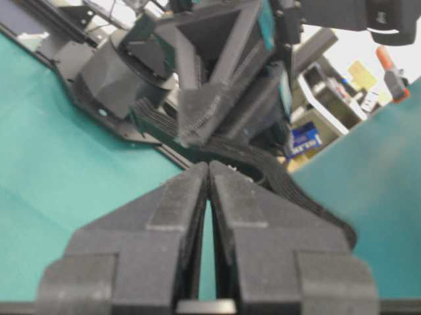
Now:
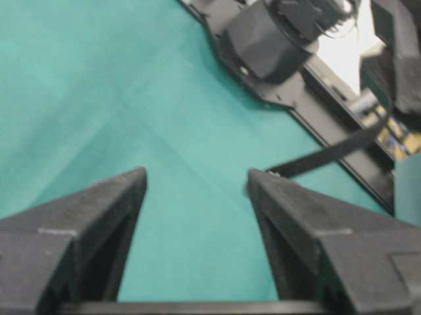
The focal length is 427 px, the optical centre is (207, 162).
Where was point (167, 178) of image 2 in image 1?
[20, 234]
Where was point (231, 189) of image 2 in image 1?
hidden
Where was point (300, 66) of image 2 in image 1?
[161, 102]
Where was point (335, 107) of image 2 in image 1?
hidden
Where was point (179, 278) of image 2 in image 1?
out of view
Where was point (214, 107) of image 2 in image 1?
[72, 153]
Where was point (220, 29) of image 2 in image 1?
[72, 74]
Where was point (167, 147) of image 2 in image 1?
[18, 201]
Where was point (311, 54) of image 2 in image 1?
[169, 90]
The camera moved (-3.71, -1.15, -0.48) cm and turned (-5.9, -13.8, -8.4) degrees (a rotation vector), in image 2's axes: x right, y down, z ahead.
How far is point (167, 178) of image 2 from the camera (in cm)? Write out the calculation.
In image 1: (20, 234)
Lens distortion: small
Corrected for the turn = (20, 234) rotated by (5.9, 13.8, 8.4) degrees = (129, 167)
Shift in x = 129 - 167 = -38 px
Pixels from centre = 129 - 207 = -78 px
Depth = (focal length * move right - pixels from centre * move ahead) / shift = (427 * (-3.71) - (-78) * (-0.48)) / (-38) = (-1584.17 - 37.44) / (-38) = -1621.61 / (-38) = 42.7 cm
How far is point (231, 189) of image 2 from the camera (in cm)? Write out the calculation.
In image 1: hidden, so can't triangulate
Estimated depth ≈ 48.8 cm
